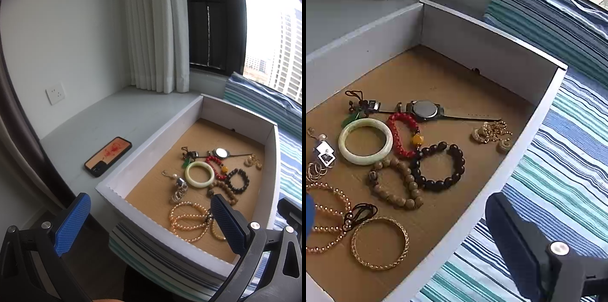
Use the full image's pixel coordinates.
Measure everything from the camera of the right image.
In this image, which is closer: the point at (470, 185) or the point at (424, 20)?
point at (470, 185)
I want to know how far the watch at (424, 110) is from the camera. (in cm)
39.9
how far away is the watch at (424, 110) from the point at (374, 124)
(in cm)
8.0
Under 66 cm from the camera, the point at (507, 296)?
Yes
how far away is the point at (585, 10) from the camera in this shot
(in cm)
53.3
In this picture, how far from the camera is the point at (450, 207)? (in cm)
32.9
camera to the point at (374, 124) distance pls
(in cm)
36.9
